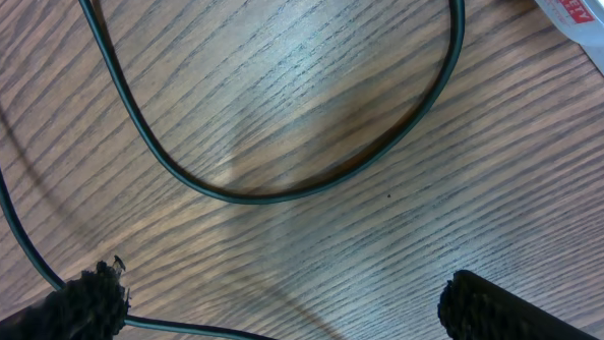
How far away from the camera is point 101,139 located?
0.17m

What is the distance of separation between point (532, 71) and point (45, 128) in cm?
24.3

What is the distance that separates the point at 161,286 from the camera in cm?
19.4

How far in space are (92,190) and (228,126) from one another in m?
0.09

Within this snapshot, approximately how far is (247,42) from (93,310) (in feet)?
0.40

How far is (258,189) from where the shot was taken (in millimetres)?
170

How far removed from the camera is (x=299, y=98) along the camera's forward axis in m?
0.16

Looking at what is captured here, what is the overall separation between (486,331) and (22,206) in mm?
239

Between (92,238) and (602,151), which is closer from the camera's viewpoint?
(602,151)

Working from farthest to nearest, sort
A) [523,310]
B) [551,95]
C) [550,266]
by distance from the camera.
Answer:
[550,266] → [551,95] → [523,310]

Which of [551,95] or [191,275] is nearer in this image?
[551,95]

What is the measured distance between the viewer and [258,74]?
0.15 m

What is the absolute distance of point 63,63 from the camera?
16.4 centimetres

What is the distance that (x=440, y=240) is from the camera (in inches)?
6.55

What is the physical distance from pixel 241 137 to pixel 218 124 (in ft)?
0.04

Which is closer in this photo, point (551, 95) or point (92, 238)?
point (551, 95)

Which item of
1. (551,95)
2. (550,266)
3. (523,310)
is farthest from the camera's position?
(550,266)

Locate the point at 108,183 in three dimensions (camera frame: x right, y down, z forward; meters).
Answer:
(-0.108, 0.008, 0.180)

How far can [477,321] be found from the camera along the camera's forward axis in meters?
0.08

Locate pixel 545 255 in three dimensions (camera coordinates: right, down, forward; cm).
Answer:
(11.7, 4.1, 16.2)

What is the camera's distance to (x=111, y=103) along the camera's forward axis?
16.7 cm

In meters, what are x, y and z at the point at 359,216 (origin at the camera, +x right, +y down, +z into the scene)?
(0.029, 0.023, 0.168)

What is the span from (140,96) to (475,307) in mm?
165
